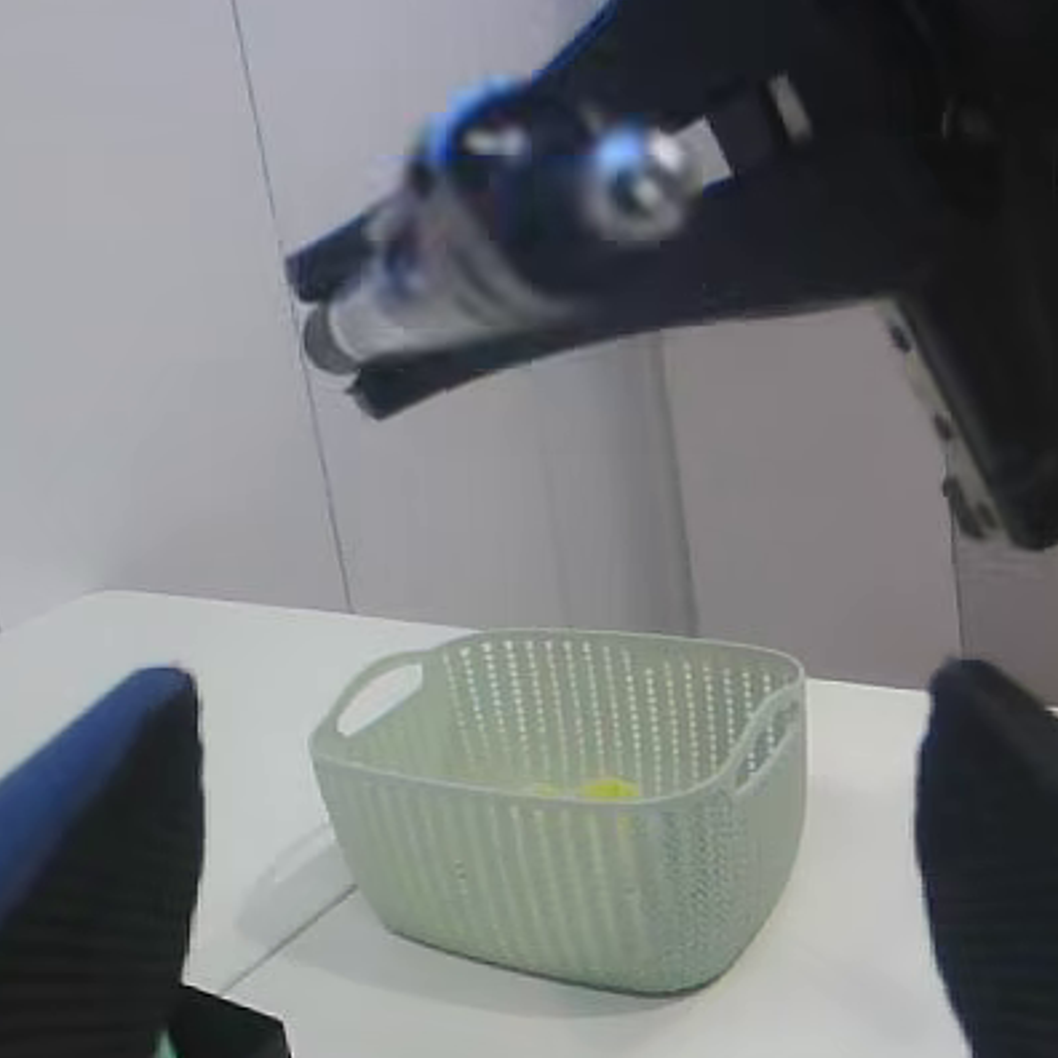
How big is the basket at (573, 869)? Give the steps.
Actual size: about 21.1 cm
Opposite edges: (320, 787), (802, 827)
Size in pixels = sqrt((802 - 320)^2 + (827 - 787)^2) = 484 px
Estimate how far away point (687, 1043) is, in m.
0.501
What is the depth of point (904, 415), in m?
1.795
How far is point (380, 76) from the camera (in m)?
1.471
